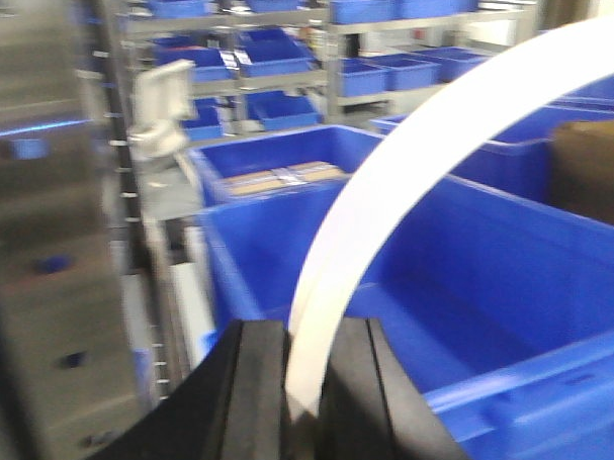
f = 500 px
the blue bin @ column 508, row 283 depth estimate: 56 cm
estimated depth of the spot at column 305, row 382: 10 cm
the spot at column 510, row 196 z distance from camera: 54 cm
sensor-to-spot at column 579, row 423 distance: 29 cm
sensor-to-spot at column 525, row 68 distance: 9 cm
